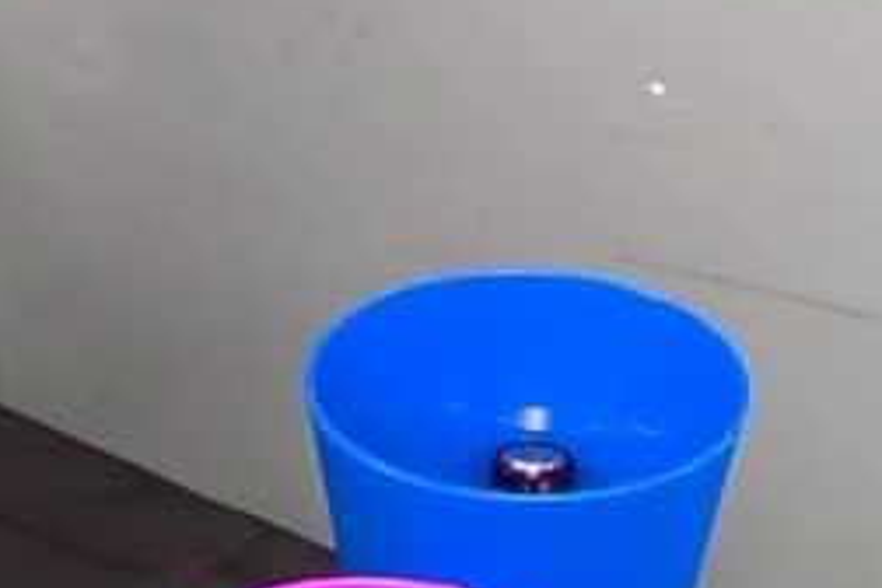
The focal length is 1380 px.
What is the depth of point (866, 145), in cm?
57.5
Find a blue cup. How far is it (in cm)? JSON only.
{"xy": [439, 376], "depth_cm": 22.5}
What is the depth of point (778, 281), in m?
0.628
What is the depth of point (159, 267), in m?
0.894
